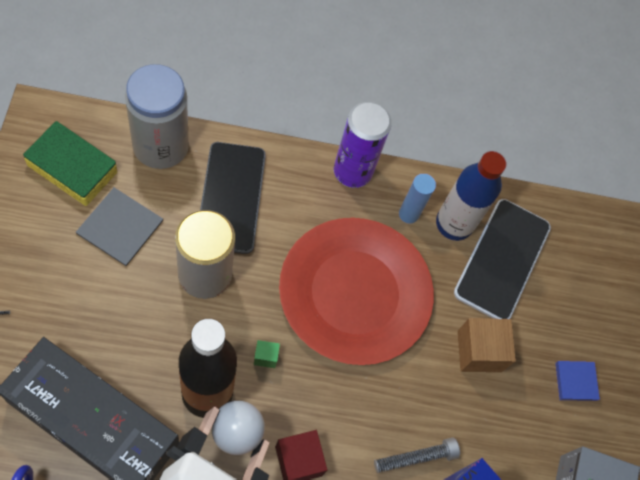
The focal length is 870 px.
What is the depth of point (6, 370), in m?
0.996
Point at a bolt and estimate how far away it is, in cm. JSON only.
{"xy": [420, 456], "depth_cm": 99.6}
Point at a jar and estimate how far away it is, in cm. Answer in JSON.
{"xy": [157, 116], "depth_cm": 100.3}
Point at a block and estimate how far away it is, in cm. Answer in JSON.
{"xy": [486, 345], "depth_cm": 102.4}
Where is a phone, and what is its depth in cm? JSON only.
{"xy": [502, 260], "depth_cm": 112.0}
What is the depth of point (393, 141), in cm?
226.8
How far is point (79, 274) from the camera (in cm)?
105.2
